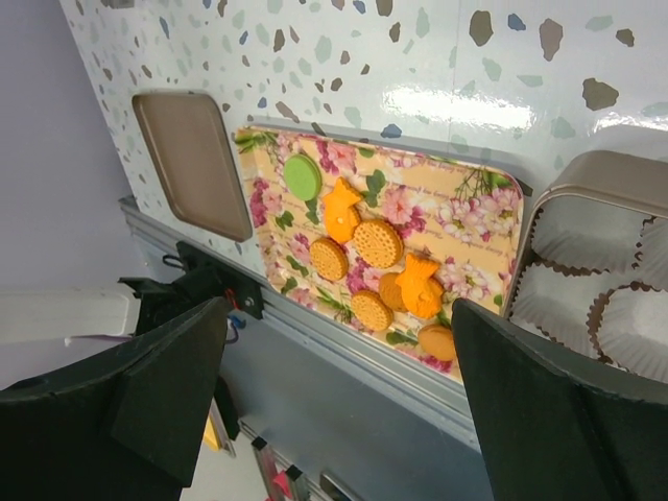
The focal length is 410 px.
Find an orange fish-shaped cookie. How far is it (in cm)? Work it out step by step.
Position in the image: (421, 291)
Edge pixels: (396, 278), (441, 294)
Size in pixels = √((441 − 396)² + (294 − 278)²) = 48 px
Real size ≈ 4.1 cm
Distance = focal length × real size ÷ size in pixels = 410 × 4.1 ÷ 48 = 35.0 cm
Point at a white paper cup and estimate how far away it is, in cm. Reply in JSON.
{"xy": [580, 232], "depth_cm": 24.7}
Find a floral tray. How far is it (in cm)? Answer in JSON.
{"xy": [455, 211], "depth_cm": 31.3}
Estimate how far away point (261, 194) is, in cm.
46.4
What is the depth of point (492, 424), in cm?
10.9
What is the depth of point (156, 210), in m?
0.70
